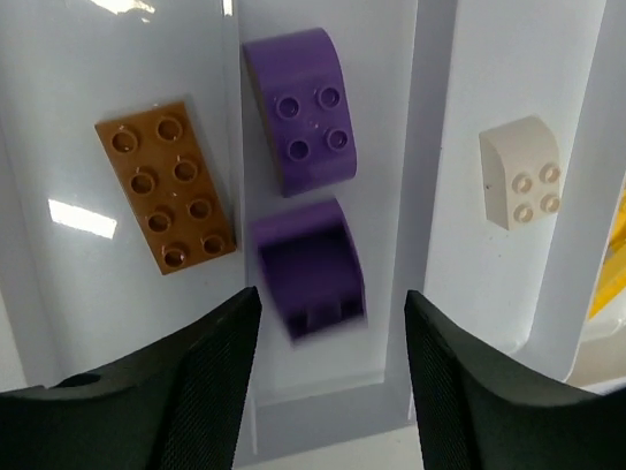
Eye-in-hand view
From the camera's spot, on which side of the orange lego at 167,184 should I tell someone to look for the beige lego at 518,172, left or right?
Answer: right
In a left-right mirrored copy of the photo, which side of the orange lego at 167,184 is the beige lego at 518,172 on, left or right?
Answer: left
